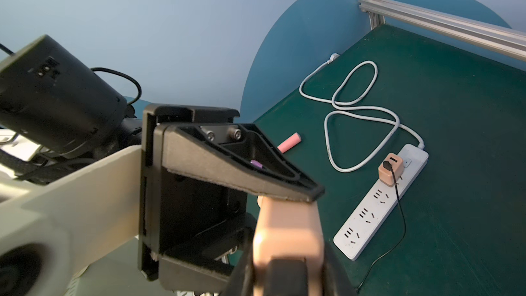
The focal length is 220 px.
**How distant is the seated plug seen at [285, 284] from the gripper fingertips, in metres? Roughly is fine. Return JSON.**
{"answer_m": 0.03}

